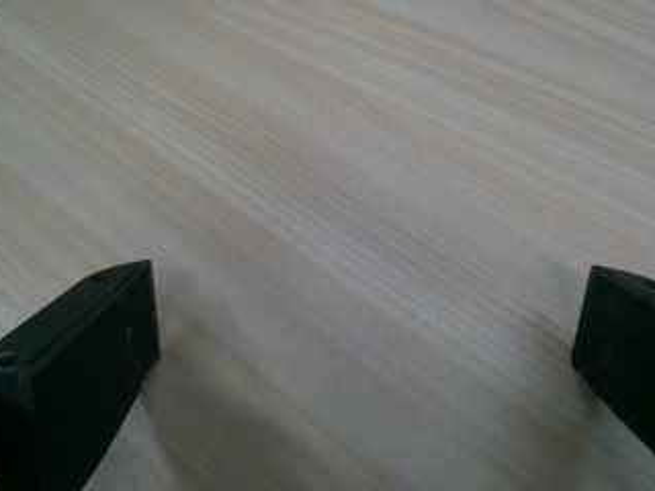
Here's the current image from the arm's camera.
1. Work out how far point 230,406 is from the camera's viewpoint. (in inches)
3.6 inches.
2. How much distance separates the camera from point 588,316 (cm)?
8.2 centimetres.
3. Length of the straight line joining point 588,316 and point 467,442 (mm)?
34 millimetres.
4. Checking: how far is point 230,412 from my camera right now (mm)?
92 millimetres.
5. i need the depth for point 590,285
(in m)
0.081 metres.
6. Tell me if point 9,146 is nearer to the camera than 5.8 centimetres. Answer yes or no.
No.
